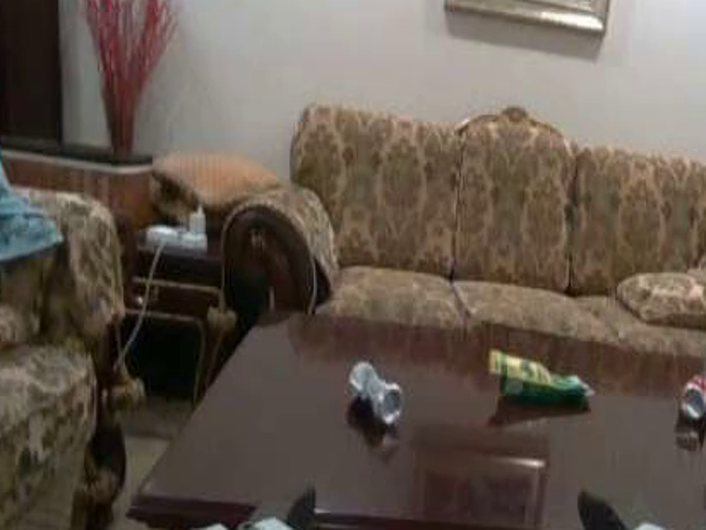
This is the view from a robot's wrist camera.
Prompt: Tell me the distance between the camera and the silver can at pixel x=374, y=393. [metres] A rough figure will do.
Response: 1.0 meters

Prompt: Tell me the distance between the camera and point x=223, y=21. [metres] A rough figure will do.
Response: 2.8 meters

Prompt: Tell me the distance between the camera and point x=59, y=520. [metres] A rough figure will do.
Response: 1.4 meters

